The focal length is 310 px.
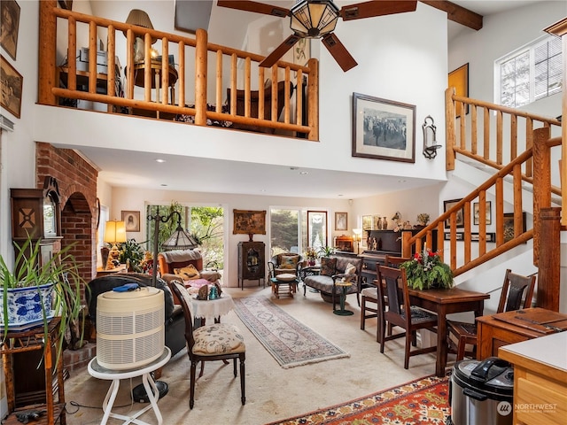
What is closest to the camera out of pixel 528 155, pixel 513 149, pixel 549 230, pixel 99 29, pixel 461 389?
pixel 461 389

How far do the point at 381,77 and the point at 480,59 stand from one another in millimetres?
2994

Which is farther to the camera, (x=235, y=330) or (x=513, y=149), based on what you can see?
(x=513, y=149)

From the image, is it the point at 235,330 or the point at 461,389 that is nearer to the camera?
the point at 461,389

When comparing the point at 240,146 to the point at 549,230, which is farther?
the point at 240,146

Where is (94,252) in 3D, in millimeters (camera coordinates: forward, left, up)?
(4285, 2606, -555)

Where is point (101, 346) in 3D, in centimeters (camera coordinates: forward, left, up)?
(195, 114, -84)

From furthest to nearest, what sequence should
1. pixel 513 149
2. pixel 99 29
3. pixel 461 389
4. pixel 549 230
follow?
pixel 99 29, pixel 513 149, pixel 549 230, pixel 461 389

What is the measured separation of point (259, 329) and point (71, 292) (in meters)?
3.12

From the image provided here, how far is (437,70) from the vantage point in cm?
482

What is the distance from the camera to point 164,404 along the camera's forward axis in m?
2.56

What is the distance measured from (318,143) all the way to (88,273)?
343 cm

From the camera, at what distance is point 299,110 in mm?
3814

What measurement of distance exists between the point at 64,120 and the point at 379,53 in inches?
157

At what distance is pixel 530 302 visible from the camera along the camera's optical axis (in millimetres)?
2443

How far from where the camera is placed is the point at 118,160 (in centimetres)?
371

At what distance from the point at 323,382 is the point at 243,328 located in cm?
187

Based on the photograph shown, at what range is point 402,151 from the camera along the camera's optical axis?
4516mm

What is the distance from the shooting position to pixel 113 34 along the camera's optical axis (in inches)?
115

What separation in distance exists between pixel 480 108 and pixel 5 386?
7.36 meters

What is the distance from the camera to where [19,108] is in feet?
8.07

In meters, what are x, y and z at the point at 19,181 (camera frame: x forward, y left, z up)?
(2.48, 2.11, 0.24)

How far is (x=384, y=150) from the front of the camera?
14.3ft
